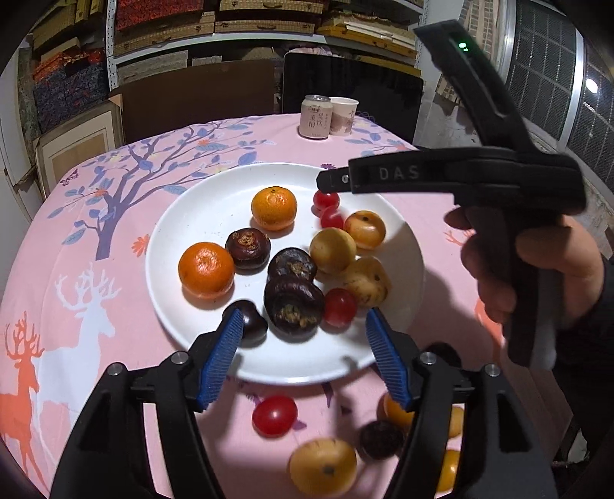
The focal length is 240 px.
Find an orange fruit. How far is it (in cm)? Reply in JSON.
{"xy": [273, 205], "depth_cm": 22.2}
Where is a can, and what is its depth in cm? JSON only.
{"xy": [316, 108], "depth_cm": 40.7}
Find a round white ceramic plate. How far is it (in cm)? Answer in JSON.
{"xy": [216, 207], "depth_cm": 25.6}
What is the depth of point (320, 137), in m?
0.458
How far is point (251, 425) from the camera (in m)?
0.129
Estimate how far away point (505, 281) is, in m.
0.101
